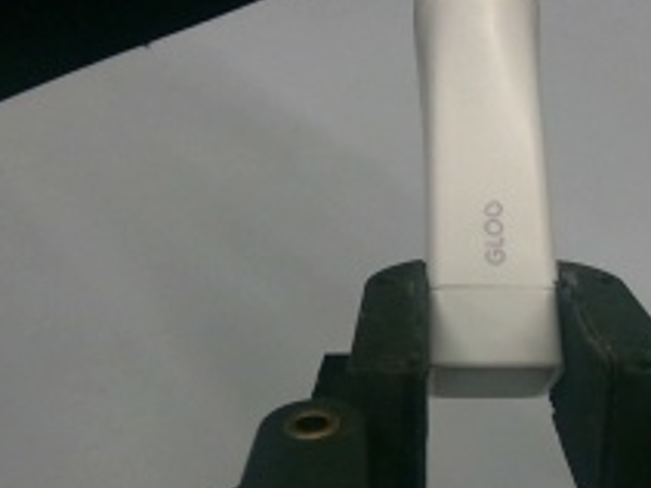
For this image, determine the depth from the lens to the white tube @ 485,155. Close to 0.09 m.
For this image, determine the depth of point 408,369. Close to 0.07 m.
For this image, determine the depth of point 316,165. Close to 0.29 m.
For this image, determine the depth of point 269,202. Close to 0.28 m.
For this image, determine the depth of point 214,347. Close to 0.23 m.
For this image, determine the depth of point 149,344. Close to 0.23 m.
